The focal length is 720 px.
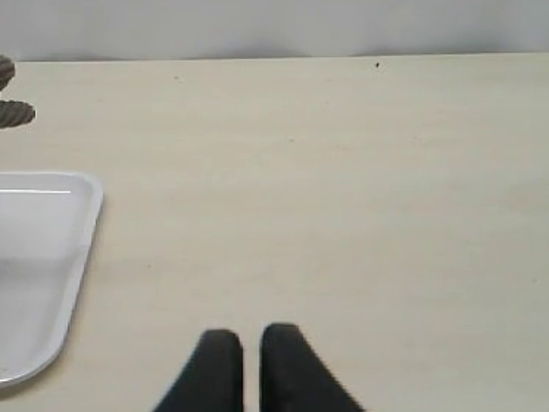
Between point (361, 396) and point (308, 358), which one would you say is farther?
point (361, 396)

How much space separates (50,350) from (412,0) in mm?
490

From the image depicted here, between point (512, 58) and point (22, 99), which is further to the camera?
point (512, 58)

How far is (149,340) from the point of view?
0.381 metres

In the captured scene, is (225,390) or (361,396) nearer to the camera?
(225,390)

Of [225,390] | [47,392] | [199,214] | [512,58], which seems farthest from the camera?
[512,58]

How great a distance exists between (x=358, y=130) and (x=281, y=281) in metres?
0.203

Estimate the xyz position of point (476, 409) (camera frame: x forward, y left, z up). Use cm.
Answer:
(35.4, -9.5, -9.7)

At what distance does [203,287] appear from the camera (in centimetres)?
41.9

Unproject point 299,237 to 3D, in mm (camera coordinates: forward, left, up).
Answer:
(464, -16, -20)

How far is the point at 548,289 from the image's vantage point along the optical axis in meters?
0.431

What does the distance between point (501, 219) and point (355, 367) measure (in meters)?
0.173

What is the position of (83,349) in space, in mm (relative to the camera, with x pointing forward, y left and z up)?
(374, 100, -75)

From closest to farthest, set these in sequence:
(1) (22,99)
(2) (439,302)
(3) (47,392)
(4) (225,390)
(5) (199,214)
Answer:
1. (4) (225,390)
2. (3) (47,392)
3. (2) (439,302)
4. (5) (199,214)
5. (1) (22,99)

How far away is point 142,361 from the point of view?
36.9 centimetres

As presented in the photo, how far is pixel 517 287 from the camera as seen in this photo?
0.431 metres

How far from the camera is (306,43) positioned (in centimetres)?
71.0

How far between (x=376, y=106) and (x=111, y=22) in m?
0.262

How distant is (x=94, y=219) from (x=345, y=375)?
194 mm

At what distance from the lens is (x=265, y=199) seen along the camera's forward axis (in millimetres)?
500

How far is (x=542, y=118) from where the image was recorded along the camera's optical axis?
2.017 ft

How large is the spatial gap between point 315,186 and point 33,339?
0.741 ft

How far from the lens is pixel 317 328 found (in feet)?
1.294
